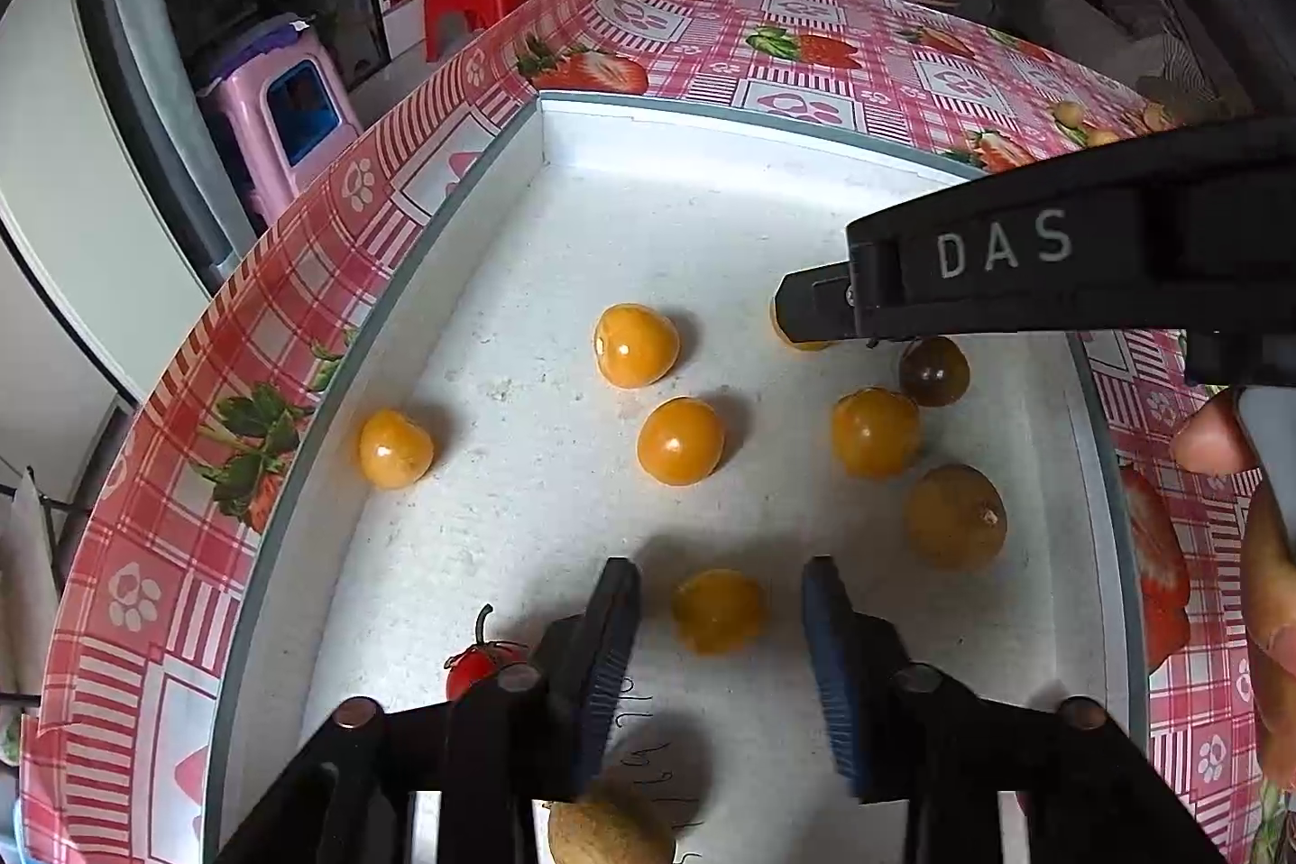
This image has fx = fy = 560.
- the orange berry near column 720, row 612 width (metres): 0.02
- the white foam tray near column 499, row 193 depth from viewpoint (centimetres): 18
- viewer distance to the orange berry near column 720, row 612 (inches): 4
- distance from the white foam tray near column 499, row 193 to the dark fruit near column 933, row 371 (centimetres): 16
